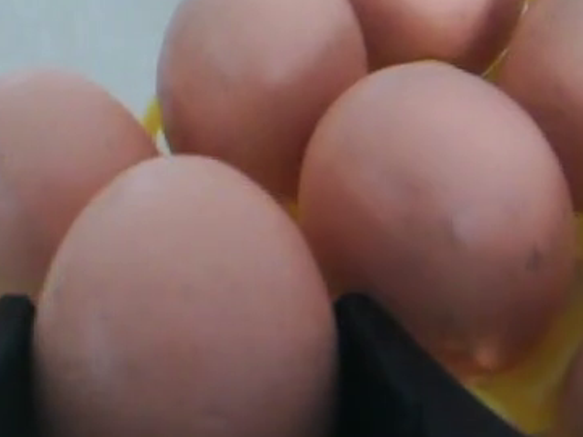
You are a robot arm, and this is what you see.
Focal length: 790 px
From where the picture was taken, the brown egg at (186, 324) is about 9.4 centimeters away.
In the end effector frame, the vertical misalignment between the approach axis and the brown egg at (186, 324) is 1.9 centimeters up.
